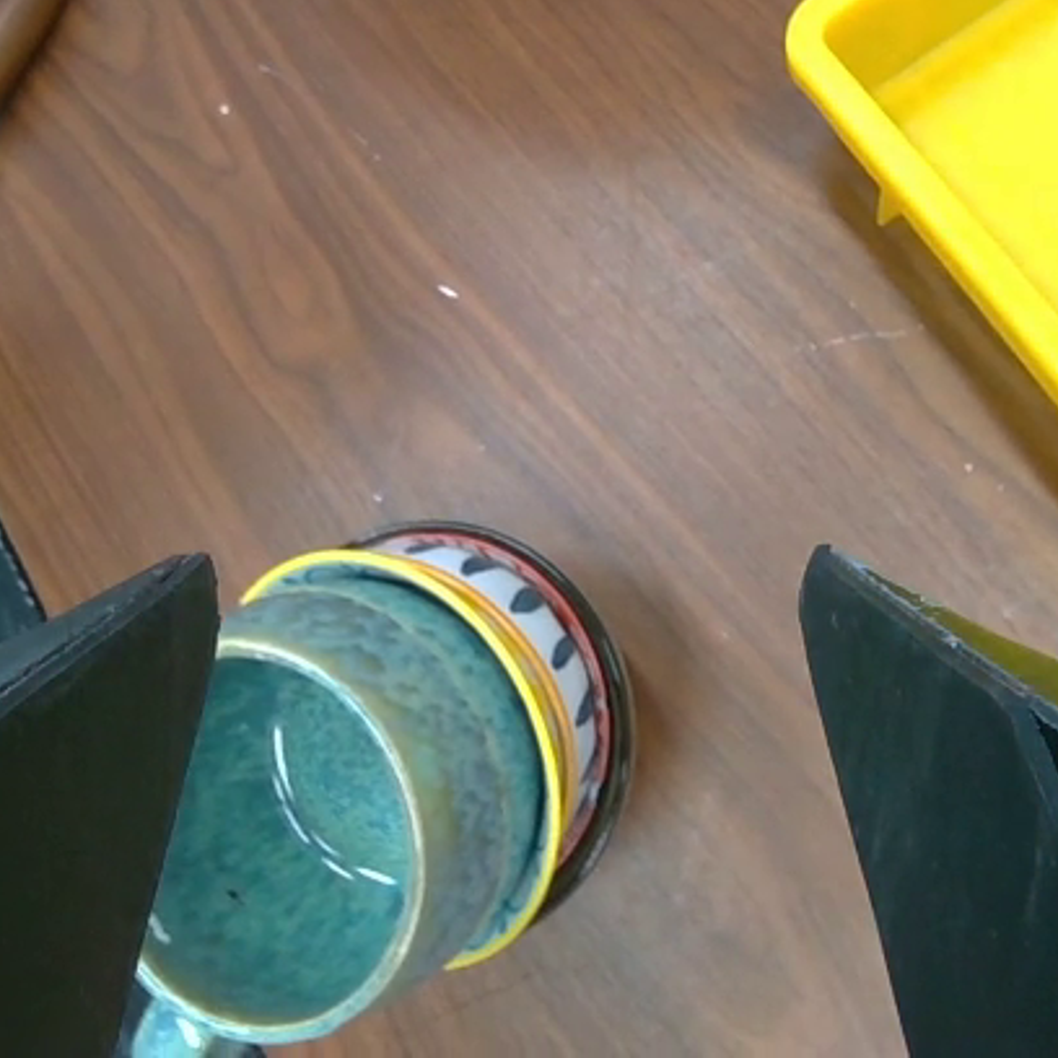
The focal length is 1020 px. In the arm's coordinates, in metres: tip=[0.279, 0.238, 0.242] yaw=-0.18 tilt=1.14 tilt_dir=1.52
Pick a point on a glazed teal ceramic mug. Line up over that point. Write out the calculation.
Glazed teal ceramic mug: pixel (359, 810)
Going straight down, the gripper lands at: (695, 649)
Gap right in the picture ≈ -0.093 m
Gap up in the picture ≈ -0.049 m
Picture right, in the arm's axes = (cos(yaw), sin(yaw)) = (cos(-0.18), sin(-0.18)) = (0.984, -0.179)
Picture up, in the arm's axes = (-sin(yaw), cos(yaw)) = (0.179, 0.984)
Move = gap right × picture right + gap up × picture up = -0.093 × (0.984, -0.179) + (-0.049) × (0.179, 0.984) = (-0.100, -0.032) m
Goal = tip + move = (0.279, 0.238) + (-0.100, -0.032) = (0.179, 0.206) m
Length of the move = √((-0.100)² + (-0.032)²) = 0.105 m
Lined up before moving (within 0.02 m)? 0.105 ≥ 0.02, so no
